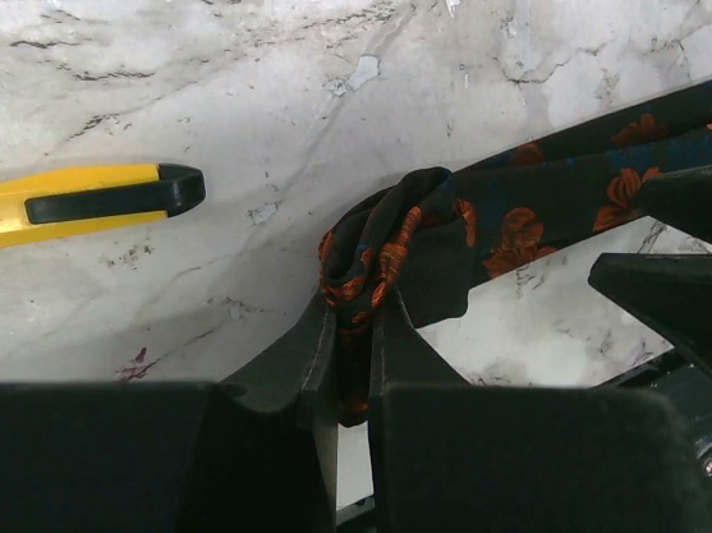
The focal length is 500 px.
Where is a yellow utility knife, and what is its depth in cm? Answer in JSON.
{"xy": [82, 200], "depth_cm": 11.6}
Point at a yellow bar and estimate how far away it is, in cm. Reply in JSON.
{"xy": [0, 225], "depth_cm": 11.0}
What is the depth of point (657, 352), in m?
0.267
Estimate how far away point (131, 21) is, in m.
0.124
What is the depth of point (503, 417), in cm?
3.2
